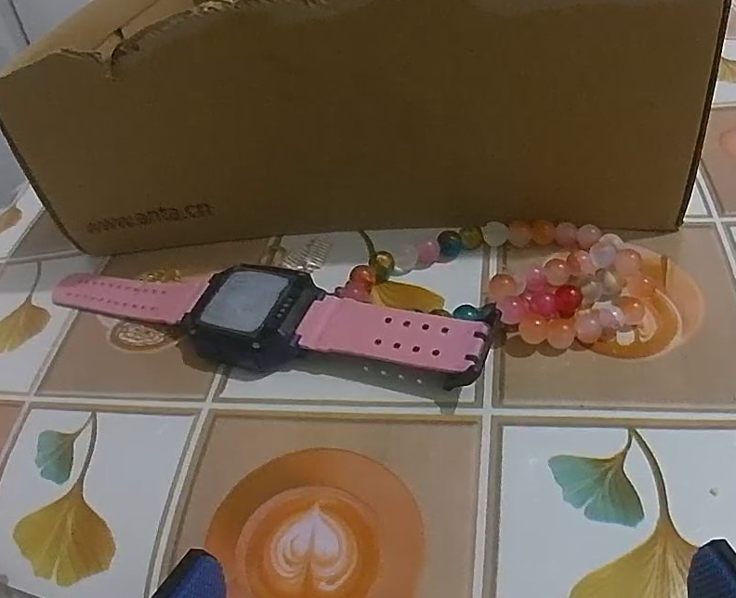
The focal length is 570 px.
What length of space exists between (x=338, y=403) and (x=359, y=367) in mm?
15

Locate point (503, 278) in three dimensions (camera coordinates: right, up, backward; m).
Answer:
(0.046, 0.008, -0.193)

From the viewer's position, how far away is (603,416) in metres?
0.156

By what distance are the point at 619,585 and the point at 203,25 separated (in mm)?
202

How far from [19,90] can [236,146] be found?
9.4cm

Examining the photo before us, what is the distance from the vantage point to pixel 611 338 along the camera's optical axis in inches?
6.86

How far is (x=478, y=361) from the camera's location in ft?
0.556

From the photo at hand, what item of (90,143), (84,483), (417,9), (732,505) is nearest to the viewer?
(732,505)

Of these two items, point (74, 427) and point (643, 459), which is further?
point (74, 427)

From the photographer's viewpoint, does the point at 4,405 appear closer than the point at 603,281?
No

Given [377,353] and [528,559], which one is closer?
[528,559]

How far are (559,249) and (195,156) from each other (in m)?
0.141

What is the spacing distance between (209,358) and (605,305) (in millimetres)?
140

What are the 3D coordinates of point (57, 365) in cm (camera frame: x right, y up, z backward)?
(-13.7, -2.3, -22.3)

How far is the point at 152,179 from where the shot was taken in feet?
0.700

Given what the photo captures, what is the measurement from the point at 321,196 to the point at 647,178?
11.9 cm

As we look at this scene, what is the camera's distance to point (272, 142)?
0.196 m

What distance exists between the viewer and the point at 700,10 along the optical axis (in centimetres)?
13.4

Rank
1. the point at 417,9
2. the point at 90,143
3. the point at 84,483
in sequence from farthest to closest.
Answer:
the point at 90,143 > the point at 84,483 > the point at 417,9

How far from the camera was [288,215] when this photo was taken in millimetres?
222

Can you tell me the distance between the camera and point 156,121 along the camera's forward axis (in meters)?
0.191

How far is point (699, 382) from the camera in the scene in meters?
0.155

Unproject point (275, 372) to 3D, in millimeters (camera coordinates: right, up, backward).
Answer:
(-32, -24, -193)
